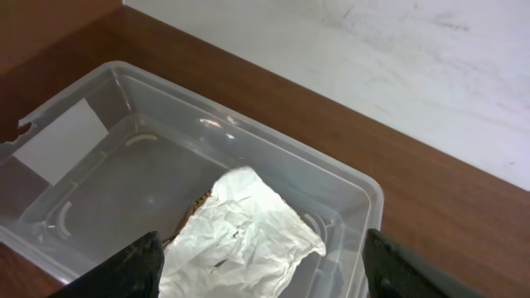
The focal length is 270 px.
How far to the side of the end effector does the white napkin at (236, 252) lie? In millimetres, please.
left 31 millimetres
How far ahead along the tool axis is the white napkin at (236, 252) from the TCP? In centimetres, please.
13.7 centimetres
